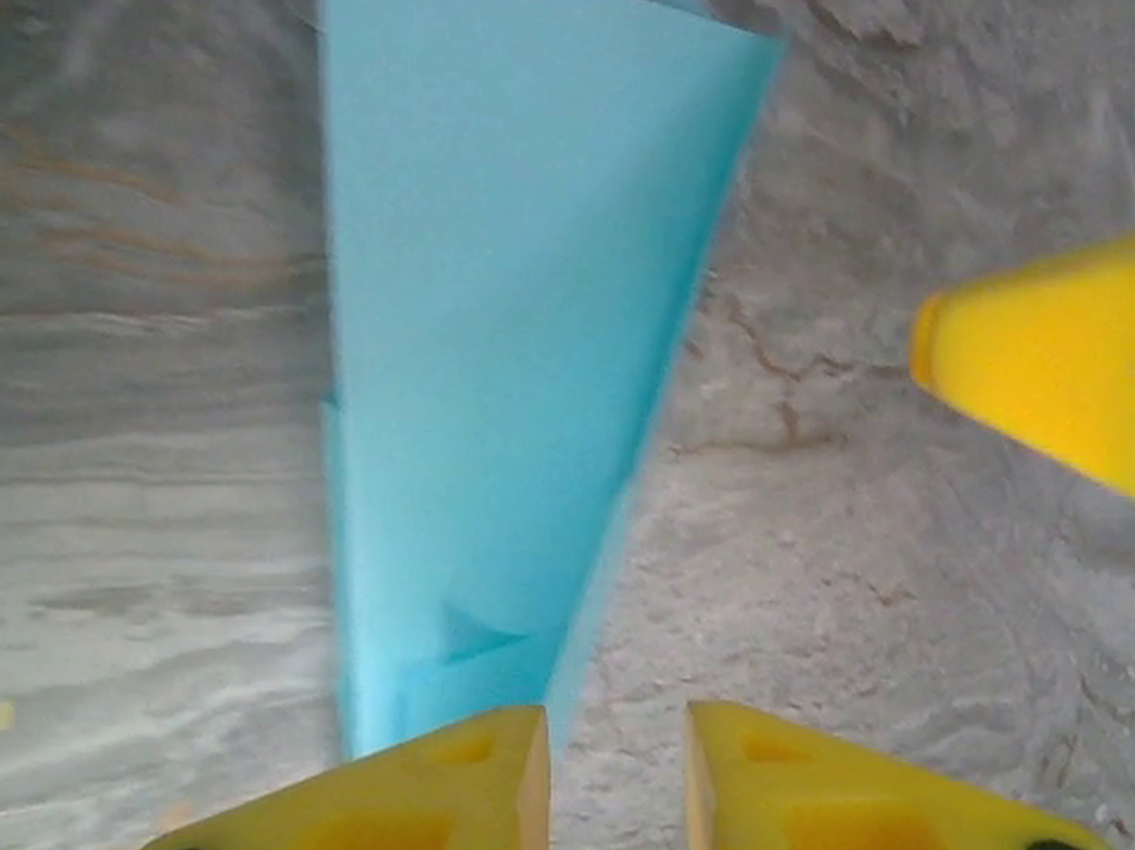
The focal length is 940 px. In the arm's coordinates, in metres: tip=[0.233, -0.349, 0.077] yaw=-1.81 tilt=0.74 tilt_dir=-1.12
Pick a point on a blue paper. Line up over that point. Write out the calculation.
Blue paper: at (535, 134)
Where the gripper would land: (383, 632)
Error right in the picture ~ 0.025 m
Error up in the picture ~ 0.078 m
Picture right, in the arm's axes = (cos(yaw), sin(yaw)) = (cos(-1.81), sin(-1.81)) = (-0.237, -0.972)
Picture up, in the arm's axes = (-sin(yaw), cos(yaw)) = (0.972, -0.237)
Move = error right * picture right + error up * picture up = 0.025 * (-0.237, -0.972) + 0.078 * (0.972, -0.237) = (0.070, -0.043) m
Goal = tip + move = (0.233, -0.349) + (0.070, -0.043) = (0.303, -0.392) m
Length of the move = sqrt(0.070**2 + (-0.043)**2) = 0.082 m
Already lined up (within 0.02 m)? 0.082 >= 0.02, so no
